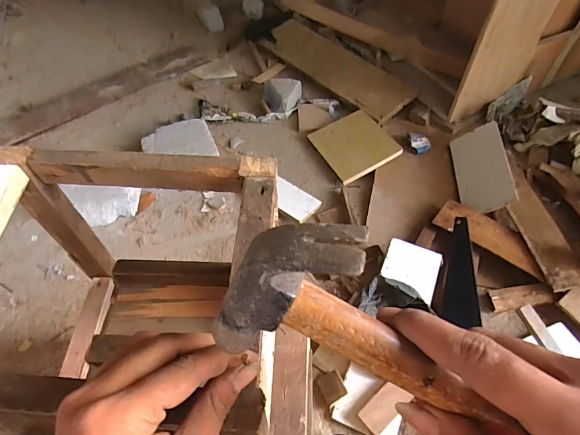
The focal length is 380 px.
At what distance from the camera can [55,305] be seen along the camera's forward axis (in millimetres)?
851

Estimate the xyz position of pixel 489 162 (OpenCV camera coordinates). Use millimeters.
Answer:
(527, -145, 998)

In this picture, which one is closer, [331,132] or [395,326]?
[395,326]

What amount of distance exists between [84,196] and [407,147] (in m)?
0.899

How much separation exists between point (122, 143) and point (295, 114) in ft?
1.877

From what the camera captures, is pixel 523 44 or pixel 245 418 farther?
pixel 523 44

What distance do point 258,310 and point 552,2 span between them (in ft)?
4.273

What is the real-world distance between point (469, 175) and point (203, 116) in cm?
81.8

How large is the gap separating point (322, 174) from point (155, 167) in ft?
2.612

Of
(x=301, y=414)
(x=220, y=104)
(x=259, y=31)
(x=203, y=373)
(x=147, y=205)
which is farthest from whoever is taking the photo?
(x=259, y=31)

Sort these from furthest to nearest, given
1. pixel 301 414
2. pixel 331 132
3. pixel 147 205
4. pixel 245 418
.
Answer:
pixel 331 132
pixel 147 205
pixel 301 414
pixel 245 418

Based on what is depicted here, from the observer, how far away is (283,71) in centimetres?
140.7

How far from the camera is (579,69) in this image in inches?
51.61

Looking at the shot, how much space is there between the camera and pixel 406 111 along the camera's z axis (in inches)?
48.51

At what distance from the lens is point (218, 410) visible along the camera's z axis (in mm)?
203

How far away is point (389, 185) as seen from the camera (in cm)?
104.1

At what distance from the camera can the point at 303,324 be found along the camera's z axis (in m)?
0.166

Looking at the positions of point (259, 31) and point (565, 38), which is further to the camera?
point (259, 31)

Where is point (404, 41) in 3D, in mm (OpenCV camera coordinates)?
(407, -625, 1342)

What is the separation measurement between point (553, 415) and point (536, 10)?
1229 mm

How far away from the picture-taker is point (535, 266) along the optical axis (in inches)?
33.01

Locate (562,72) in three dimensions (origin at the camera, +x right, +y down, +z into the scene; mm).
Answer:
(925, -491, 1283)

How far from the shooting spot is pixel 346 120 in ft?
3.934
